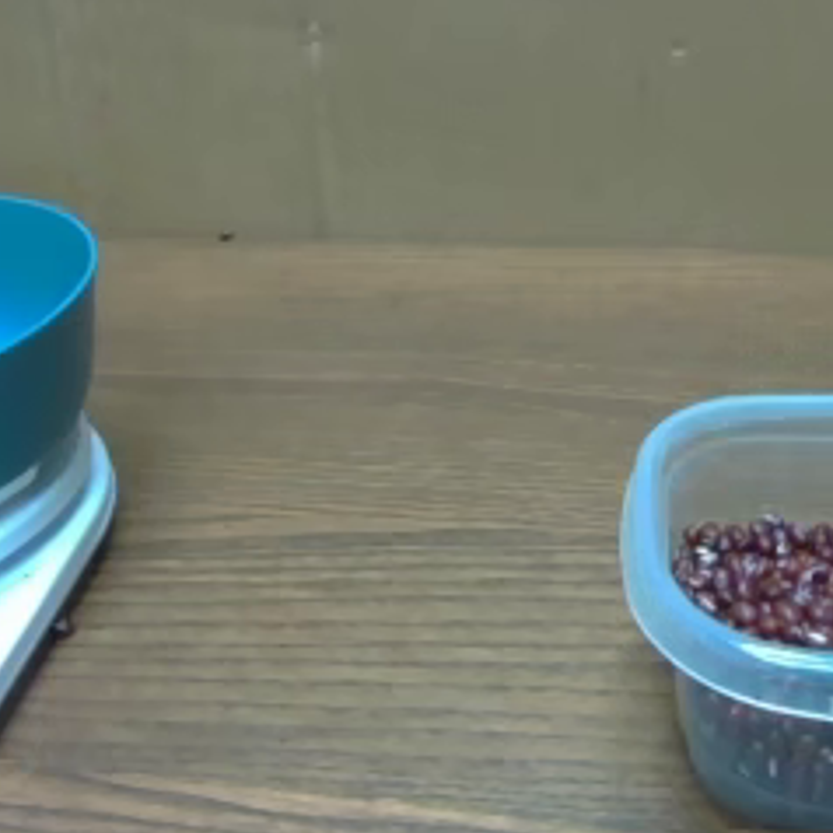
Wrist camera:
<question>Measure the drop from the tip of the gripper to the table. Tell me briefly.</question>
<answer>The drop is 18.5 centimeters.</answer>
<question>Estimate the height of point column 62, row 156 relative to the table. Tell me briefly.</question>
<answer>Its height is 4.7 centimeters.</answer>
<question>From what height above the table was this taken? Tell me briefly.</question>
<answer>The camera is at 25.8 centimeters.</answer>
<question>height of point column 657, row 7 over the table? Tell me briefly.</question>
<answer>It's 13.1 centimeters up.</answer>
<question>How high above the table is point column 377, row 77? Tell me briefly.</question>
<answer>It's 9.4 centimeters up.</answer>
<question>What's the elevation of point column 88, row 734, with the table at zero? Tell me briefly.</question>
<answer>Its height is 0.0 centimeters.</answer>
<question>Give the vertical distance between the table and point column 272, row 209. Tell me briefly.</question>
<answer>Its height is 1.7 centimeters.</answer>
